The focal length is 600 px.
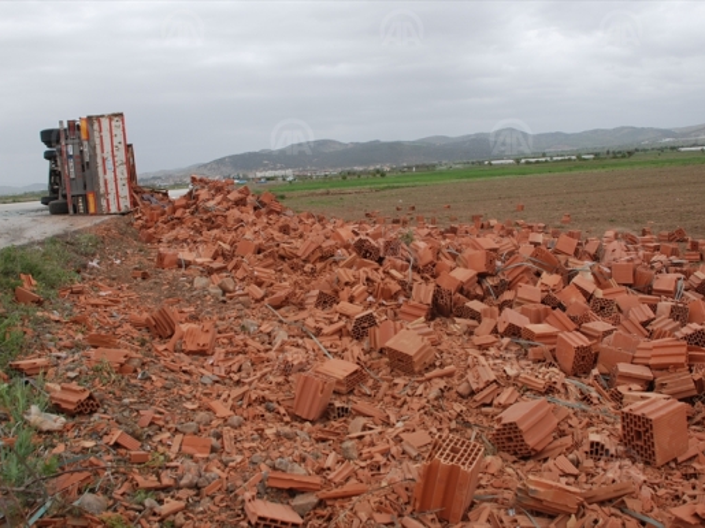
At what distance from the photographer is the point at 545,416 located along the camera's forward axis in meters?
4.71

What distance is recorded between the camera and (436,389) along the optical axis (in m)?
5.49

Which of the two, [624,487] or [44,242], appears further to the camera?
[44,242]

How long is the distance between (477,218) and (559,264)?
26.0 feet

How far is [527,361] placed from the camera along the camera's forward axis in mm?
6045

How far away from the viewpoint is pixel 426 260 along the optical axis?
862 centimetres

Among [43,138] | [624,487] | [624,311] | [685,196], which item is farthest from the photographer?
[685,196]

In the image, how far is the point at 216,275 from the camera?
27.5ft

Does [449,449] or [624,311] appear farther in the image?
[624,311]

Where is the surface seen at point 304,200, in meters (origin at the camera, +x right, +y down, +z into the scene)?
(-2.91, -3.88, 36.57)

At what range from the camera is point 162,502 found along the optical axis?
3823 millimetres

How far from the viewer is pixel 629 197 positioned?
25.8 metres

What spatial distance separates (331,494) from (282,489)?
0.34 m

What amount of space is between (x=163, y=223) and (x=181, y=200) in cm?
133

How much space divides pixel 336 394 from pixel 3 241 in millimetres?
7249

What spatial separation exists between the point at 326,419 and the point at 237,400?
792 millimetres

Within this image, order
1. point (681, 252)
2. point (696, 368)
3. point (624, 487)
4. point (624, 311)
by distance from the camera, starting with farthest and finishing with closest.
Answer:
point (681, 252) → point (624, 311) → point (696, 368) → point (624, 487)

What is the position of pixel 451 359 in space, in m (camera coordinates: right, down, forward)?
(1.01, 0.97, 6.08)

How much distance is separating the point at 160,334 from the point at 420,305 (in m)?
2.98

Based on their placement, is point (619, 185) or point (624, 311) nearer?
point (624, 311)

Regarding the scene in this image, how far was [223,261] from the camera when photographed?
29.8 feet

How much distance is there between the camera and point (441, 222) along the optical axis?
2031 centimetres

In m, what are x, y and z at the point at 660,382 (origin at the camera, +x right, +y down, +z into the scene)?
(2.89, 1.11, 5.51)
